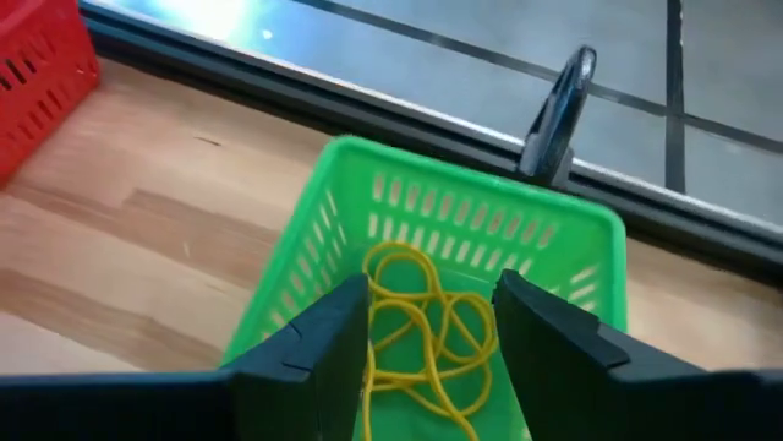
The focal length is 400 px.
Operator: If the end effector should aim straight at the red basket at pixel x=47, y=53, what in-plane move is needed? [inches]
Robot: Slide 6.9 inches left and 2.5 inches up.
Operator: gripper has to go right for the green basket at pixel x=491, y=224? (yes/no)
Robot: yes
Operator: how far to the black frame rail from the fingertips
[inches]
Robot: 6.1 inches, roughly.
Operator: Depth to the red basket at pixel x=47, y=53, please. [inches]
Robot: Around 7.3 inches.
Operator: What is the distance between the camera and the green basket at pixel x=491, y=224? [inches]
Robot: That's 6.4 inches.
